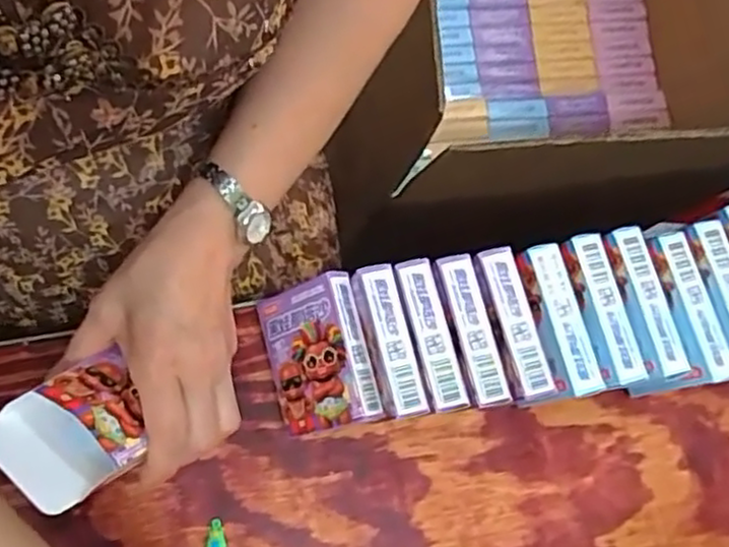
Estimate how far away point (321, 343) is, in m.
0.442
